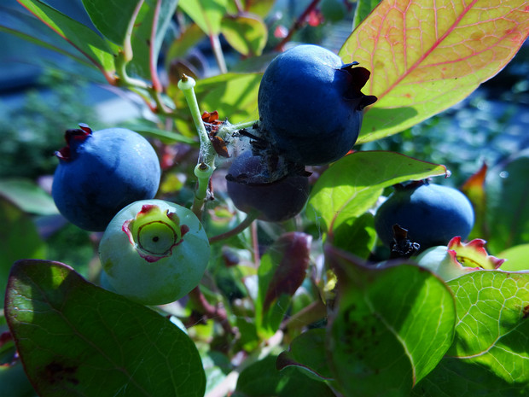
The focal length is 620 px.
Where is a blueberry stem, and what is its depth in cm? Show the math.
Location: (206, 146)
Edge pixels: (190, 78), (200, 218)
Size in the image = √((200 - 190)² + (218 - 78)²) = 140 px
Actual size ≈ 1.8 cm
Depth = focal length · actual size / size in the image = 620 · 1.8 / 140 = 8.0 cm
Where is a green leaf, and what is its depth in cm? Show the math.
Location: (363, 183)
Edge pixels: (308, 207), (443, 166)
Size in the image = √((443 - 308)² + (207 - 166)²) = 141 px
Actual size ≈ 2.1 cm
Depth = focal length · actual size / size in the image = 620 · 2.1 / 141 = 9.2 cm
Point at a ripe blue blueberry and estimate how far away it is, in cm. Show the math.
Location: (311, 105)
Edge pixels: (309, 164), (315, 45)
Size in the image = √((315 - 309)² + (164 - 45)²) = 119 px
Actual size ≈ 1.4 cm
Depth = focal length · actual size / size in the image = 620 · 1.4 / 119 = 7.3 cm
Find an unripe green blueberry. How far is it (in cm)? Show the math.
Location: (154, 252)
Edge pixels: (101, 261), (208, 242)
Size in the image = √((208 - 101)² + (261 - 242)²) = 109 px
Actual size ≈ 1.4 cm
Depth = focal length · actual size / size in the image = 620 · 1.4 / 109 = 8.0 cm
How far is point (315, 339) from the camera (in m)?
0.085
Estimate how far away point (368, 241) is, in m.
0.100
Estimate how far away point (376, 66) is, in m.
0.088
